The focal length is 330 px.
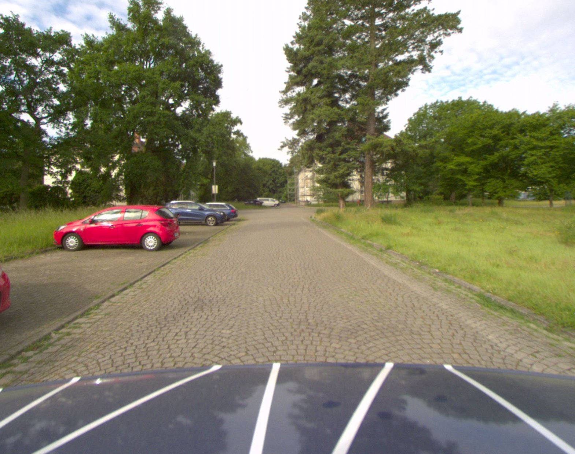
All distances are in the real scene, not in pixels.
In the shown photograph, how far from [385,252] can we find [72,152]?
29956 millimetres

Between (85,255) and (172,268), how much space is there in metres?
3.86

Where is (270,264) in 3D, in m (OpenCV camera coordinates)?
(-0.45, 0.93, 8.49)

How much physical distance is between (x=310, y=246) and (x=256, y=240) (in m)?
2.59

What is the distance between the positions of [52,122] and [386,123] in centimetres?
3284

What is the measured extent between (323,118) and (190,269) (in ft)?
78.4

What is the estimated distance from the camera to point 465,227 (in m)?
15.9

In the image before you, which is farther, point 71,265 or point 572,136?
point 572,136

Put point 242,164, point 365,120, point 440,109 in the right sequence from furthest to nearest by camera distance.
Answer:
point 242,164 → point 440,109 → point 365,120

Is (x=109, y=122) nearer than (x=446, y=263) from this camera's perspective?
No

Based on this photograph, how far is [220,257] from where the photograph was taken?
9.91m

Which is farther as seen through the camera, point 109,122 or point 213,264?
point 109,122

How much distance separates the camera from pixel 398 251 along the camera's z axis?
9.78 m

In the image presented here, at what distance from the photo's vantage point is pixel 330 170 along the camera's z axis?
105 feet

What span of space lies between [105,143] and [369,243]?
26836mm

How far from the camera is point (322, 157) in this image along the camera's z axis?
32.2 metres

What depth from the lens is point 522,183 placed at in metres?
34.2

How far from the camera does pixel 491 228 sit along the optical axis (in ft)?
51.5

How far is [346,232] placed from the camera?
53.0ft

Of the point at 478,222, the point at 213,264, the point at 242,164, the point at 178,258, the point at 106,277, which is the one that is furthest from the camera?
the point at 242,164

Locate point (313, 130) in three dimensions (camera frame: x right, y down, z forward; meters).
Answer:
(2.49, -9.54, 32.48)

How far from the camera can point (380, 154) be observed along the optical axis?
29498 mm

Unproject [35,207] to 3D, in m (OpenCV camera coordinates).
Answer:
(-28.91, -2.32, 37.28)
